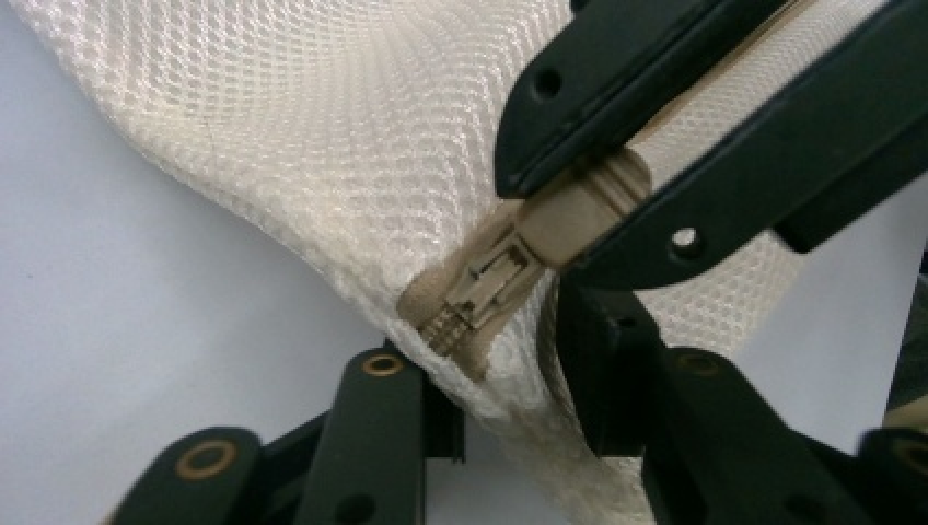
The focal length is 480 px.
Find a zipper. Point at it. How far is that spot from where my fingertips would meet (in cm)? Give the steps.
Where the fingertips would meet: at (504, 294), depth ≈ 11.4 cm
Zipper: at (458, 302), depth ≈ 6.1 cm
Ahead = object depth - fingertip depth = 6.1 - 11.4 = -5.3 cm
Right of the fingertips ≈ -1.0 cm
Down from the fingertips ≈ -0.2 cm
Distance = sqrt(ahead^2 + right^2 + down^2) = sqrt((-5.3)^2 + (-1.0)^2 + (-0.2)^2) = 5.4 cm
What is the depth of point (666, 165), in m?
0.138
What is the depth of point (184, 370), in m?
0.094
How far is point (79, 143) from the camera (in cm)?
10.7
